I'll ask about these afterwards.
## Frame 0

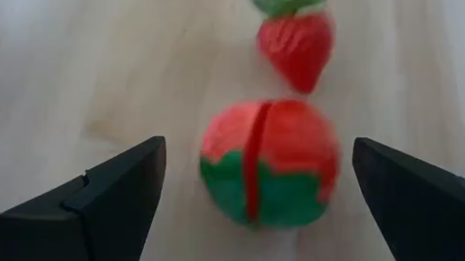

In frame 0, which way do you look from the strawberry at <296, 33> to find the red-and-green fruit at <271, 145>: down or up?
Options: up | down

down

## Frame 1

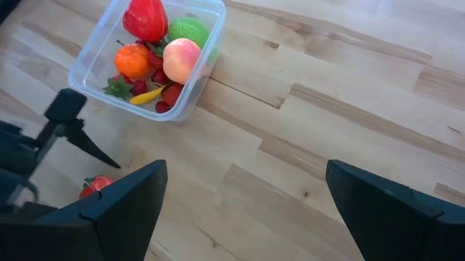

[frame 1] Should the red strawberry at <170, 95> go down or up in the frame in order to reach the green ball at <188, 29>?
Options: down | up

up

